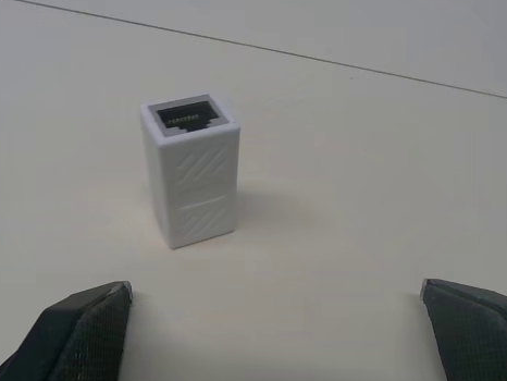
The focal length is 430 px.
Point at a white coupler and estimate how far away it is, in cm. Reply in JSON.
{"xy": [189, 171], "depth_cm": 9.8}
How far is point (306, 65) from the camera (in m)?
0.179
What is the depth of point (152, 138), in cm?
9.3
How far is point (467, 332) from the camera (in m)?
0.081
